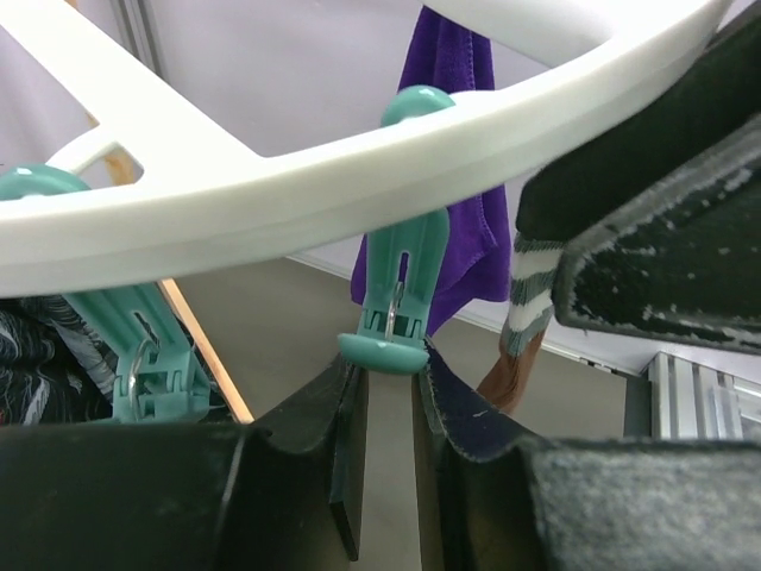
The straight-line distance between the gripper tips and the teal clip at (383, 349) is 4 cm.
